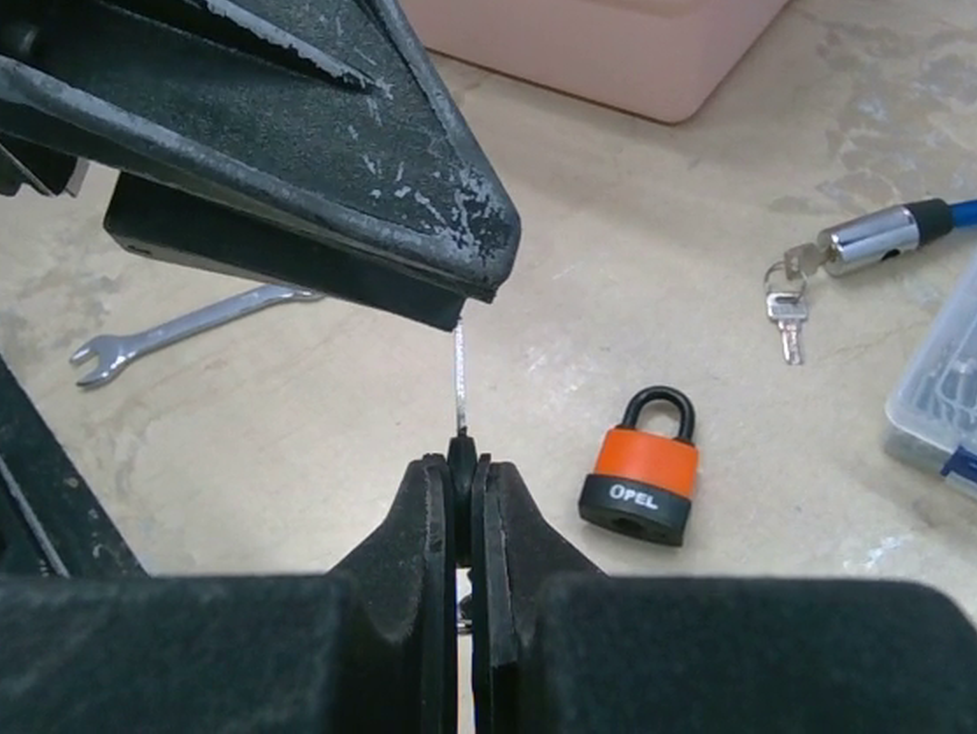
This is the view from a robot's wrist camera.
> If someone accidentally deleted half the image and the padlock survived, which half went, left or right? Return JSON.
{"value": "left"}
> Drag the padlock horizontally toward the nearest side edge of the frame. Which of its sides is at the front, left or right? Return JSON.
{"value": "right"}
